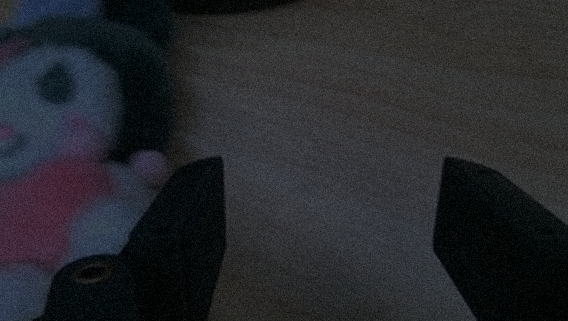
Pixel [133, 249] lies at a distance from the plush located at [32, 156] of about 6.6 centimeters.
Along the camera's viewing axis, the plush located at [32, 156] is 12.0 centimeters out.
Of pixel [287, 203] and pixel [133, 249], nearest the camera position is pixel [133, 249].
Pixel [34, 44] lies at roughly 13.0 centimeters from the camera.
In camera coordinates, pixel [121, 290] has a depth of 6.4 centimeters.
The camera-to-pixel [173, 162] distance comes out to 15.5 centimeters.
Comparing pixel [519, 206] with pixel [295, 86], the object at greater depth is pixel [295, 86].
